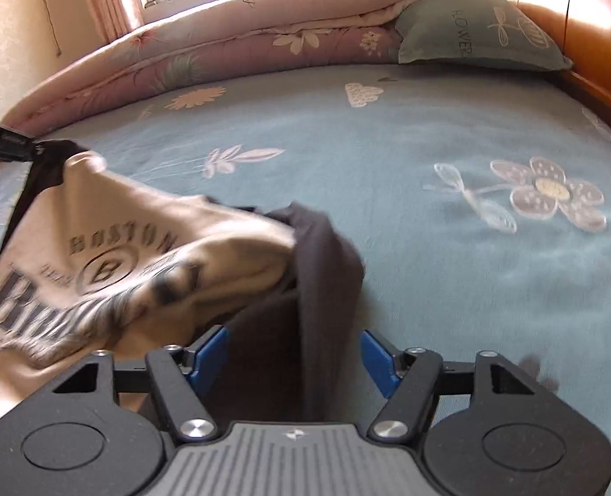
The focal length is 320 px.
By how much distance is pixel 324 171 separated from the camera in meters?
0.368

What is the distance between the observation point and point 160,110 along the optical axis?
66.8 cm

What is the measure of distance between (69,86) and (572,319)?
132.5 cm

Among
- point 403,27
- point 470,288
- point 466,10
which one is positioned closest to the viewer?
point 470,288

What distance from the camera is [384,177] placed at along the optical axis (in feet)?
1.128

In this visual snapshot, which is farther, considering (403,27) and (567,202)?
(403,27)

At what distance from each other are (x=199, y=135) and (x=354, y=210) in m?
0.336

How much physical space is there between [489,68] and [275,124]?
1.827 ft

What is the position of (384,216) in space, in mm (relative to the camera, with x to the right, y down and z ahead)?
(73, -29, 299)

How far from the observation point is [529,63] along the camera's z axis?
1.721ft

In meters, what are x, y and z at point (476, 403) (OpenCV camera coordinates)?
(0.039, 0.035, 0.061)

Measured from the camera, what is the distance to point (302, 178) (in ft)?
1.188

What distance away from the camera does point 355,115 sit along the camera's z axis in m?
0.470

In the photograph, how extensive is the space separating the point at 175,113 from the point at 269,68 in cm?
27.7

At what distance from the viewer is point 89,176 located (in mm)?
277

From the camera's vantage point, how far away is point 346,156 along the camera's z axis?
0.385 meters

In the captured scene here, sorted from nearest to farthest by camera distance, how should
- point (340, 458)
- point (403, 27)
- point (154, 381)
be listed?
point (340, 458), point (154, 381), point (403, 27)

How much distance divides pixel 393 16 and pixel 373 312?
78.6 centimetres

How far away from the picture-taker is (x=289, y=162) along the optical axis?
0.391 m

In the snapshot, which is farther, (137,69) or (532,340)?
(137,69)

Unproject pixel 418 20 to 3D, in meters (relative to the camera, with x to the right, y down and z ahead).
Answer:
(0.259, -0.514, 0.578)

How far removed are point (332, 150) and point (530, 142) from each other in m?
0.296
